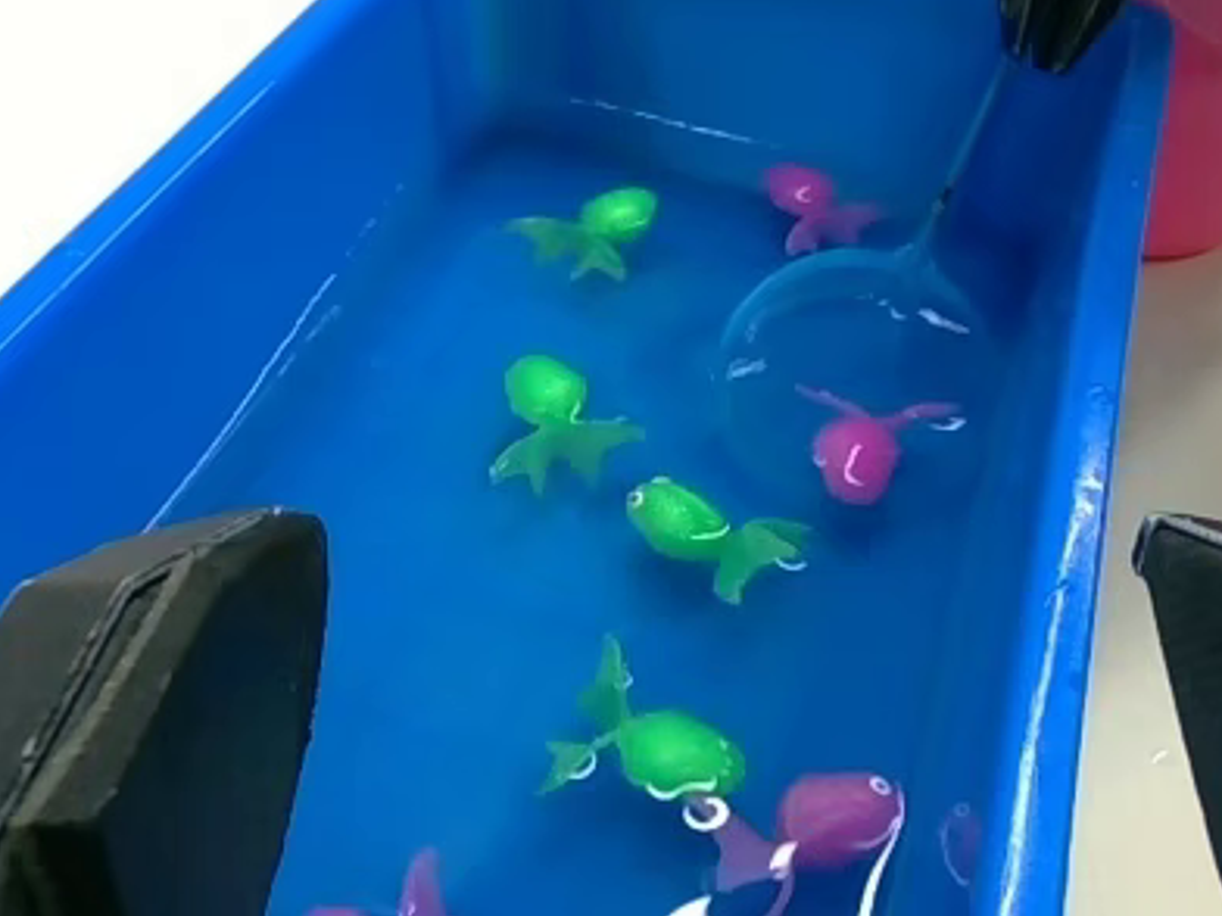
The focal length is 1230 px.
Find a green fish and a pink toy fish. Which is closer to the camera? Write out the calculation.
Green fish: at (681, 524), depth: about 25.7 cm
Pink toy fish: at (805, 194), depth: about 33.1 cm
Comparison: 25.7 < 33.1
Closer: green fish
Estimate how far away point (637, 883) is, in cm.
22.4
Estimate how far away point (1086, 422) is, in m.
0.21
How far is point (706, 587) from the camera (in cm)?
26.4
